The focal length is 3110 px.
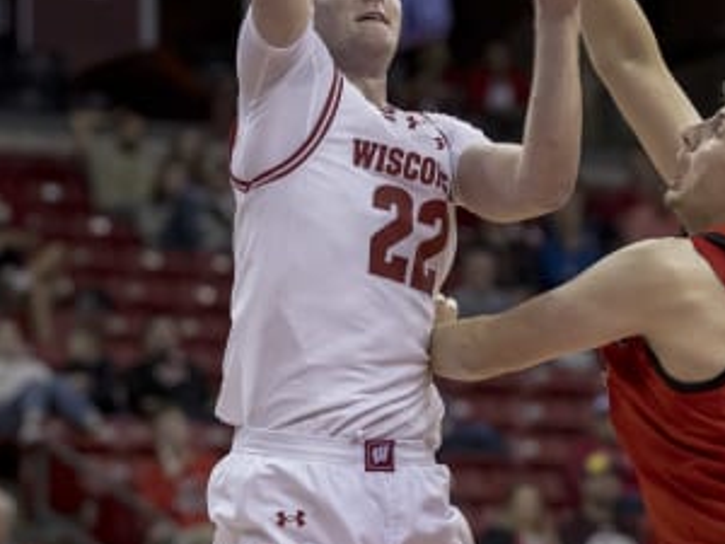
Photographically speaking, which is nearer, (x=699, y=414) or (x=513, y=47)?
(x=699, y=414)

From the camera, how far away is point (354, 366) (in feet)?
21.5

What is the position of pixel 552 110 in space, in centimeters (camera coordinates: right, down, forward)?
(40, -34, 659)

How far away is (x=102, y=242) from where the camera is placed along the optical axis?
19.8 m

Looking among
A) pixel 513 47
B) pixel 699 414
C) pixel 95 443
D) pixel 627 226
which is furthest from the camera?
pixel 513 47

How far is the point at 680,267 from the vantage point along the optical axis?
6378mm

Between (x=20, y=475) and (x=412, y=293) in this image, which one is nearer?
(x=412, y=293)

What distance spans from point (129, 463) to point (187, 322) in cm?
214

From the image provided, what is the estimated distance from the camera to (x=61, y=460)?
54.7ft

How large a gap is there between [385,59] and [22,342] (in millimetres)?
11031

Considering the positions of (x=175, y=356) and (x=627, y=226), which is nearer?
(x=175, y=356)

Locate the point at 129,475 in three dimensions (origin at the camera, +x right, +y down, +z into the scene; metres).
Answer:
(-1.24, 1.08, 16.62)

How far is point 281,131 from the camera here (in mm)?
6555

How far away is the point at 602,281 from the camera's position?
6358 mm

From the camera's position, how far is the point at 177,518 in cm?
1595

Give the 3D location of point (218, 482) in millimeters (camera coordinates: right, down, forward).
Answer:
(-305, 445, 6601)

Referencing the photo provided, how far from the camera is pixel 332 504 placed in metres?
6.47

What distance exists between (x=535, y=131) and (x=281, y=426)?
829mm

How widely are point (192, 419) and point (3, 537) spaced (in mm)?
2160

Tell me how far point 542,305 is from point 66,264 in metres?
12.9

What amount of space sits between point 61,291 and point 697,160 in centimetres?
1198

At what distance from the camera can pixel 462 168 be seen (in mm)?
6811

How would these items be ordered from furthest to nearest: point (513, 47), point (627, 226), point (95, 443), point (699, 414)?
point (513, 47)
point (627, 226)
point (95, 443)
point (699, 414)
